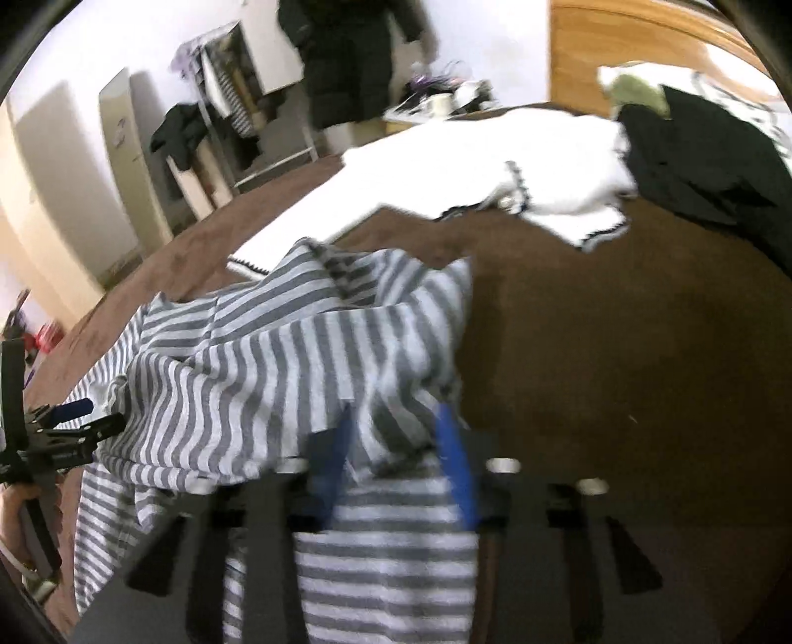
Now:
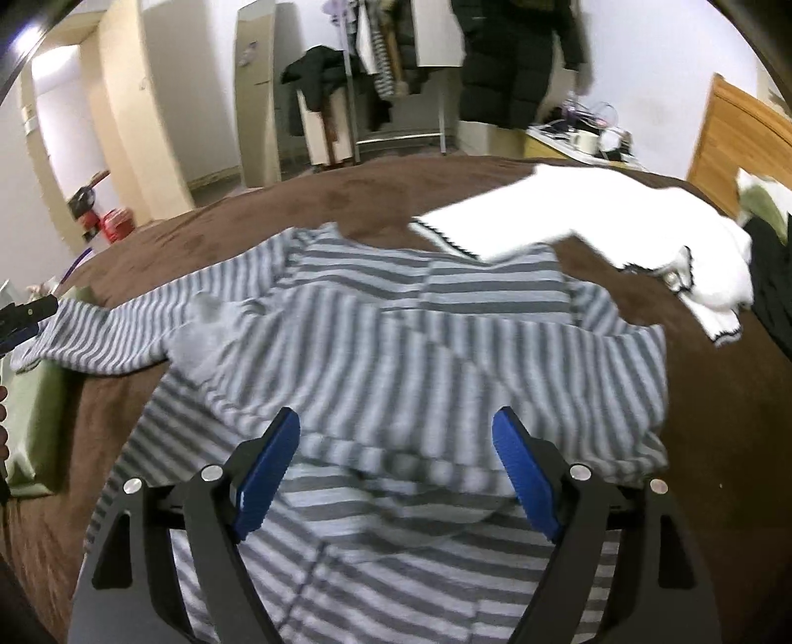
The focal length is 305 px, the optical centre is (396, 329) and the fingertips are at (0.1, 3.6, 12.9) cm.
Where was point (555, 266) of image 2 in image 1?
[308, 256]
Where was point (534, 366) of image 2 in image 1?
[295, 366]
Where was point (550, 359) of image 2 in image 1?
[308, 354]
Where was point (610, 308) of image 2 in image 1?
[406, 267]
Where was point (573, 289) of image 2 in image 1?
[365, 265]
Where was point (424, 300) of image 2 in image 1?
[213, 337]
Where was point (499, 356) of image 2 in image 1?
[265, 367]
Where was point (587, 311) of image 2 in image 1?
[380, 281]
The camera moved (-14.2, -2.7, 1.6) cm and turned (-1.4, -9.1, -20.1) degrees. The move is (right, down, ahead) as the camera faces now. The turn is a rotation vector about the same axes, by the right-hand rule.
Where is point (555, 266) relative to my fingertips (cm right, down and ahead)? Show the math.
In image 1: (308, 256)
Lens distortion: too large to triangulate
Estimated depth: about 22.8 cm
Right of the camera: about 13.3 cm
Down from the camera: about -5.3 cm
From the fingertips = (right, down, depth) - fingertips = (13.3, -5.3, 22.8) - (0.1, 3.6, 12.9) = (13.2, -8.9, 9.9) cm
If I closed now, would that point be between the fingertips? no
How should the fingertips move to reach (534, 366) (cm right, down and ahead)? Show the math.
In image 1: (295, 366)
Lens distortion: too large to triangulate
Estimated depth: about 20.2 cm
Right of the camera: about 9.9 cm
Down from the camera: about 2.7 cm
From the fingertips = (right, down, depth) - fingertips = (9.9, 2.7, 20.2) - (0.1, 3.6, 12.9) = (9.8, -0.9, 7.3) cm
If I closed now, would that point be between the fingertips? no
